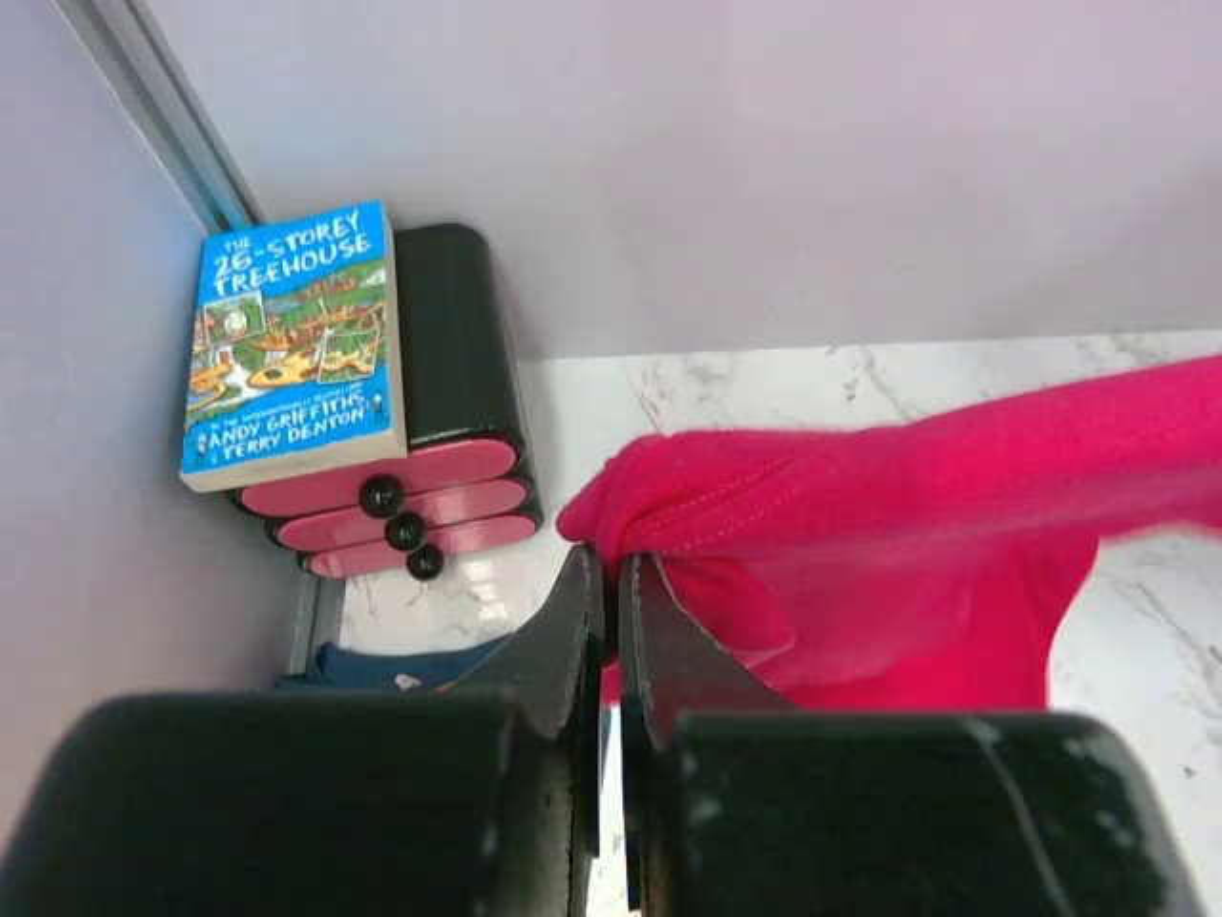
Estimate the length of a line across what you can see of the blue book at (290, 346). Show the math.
Real size ≈ 13.3 cm
Edges: (191, 354), (398, 339)
Apparent size = √((398 − 191)² + (354 − 339)²) = 208 px
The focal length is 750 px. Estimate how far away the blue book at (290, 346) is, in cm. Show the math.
Depth = focal length × real size ÷ apparent size = 750 × 13.3 ÷ 208 = 48.0 cm
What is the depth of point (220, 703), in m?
0.034
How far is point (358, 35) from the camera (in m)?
0.444
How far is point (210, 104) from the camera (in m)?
0.477
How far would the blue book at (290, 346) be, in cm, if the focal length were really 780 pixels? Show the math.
Depth = focal length × real size ÷ apparent size = 780 × 13.3 ÷ 208 = 49.9 cm
